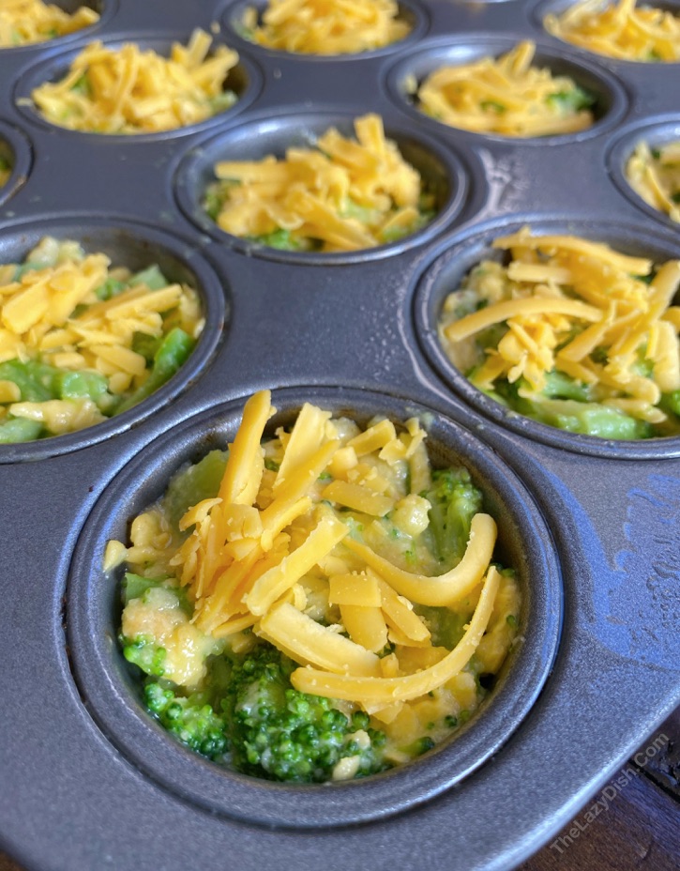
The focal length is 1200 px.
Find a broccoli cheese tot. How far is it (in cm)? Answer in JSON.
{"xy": [315, 599], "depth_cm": 12.7}
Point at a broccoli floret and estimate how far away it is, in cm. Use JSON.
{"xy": [292, 725], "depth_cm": 11.8}
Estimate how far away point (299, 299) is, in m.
0.160
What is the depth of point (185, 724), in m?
0.119
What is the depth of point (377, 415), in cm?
14.5
